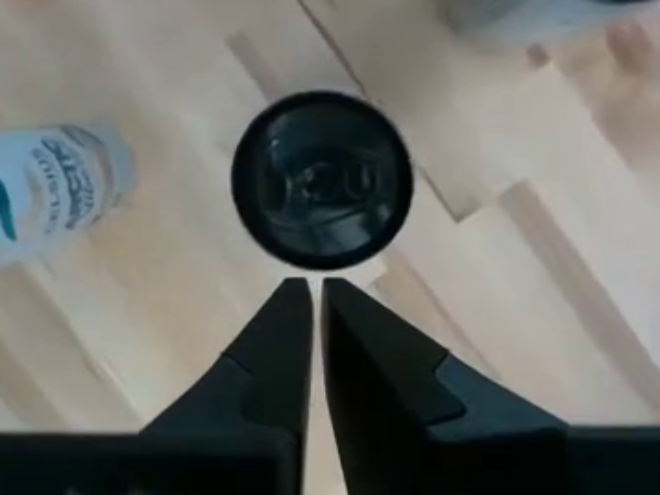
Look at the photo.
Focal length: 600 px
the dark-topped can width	0.054 m
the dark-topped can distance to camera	0.180 m
